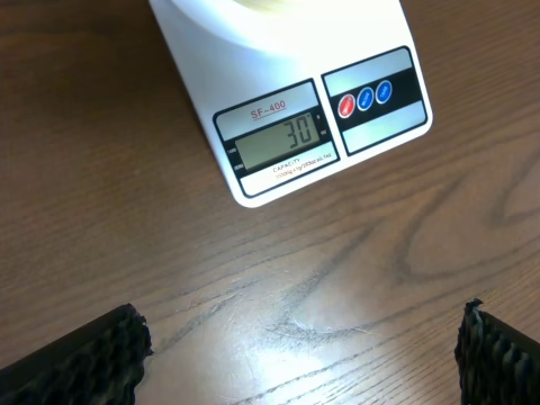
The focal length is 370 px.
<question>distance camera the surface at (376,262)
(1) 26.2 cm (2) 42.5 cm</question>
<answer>1</answer>
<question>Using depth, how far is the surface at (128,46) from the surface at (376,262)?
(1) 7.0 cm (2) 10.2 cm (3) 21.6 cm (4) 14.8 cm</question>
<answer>3</answer>
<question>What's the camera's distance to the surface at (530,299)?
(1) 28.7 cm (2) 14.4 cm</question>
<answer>1</answer>
